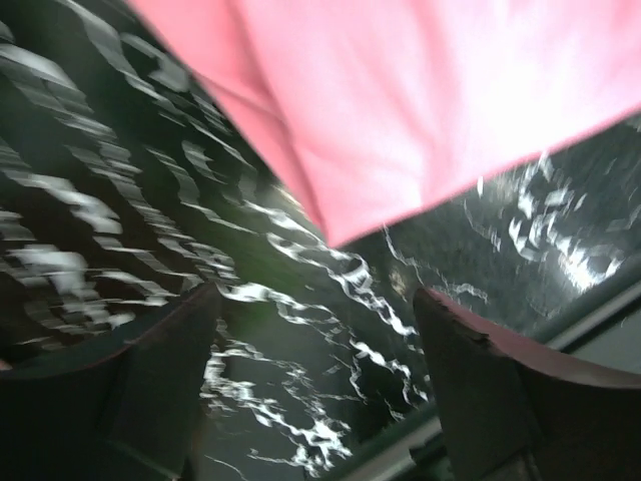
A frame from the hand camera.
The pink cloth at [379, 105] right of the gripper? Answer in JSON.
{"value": true}
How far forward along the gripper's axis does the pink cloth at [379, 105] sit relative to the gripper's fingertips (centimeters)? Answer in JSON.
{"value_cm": 11.0}
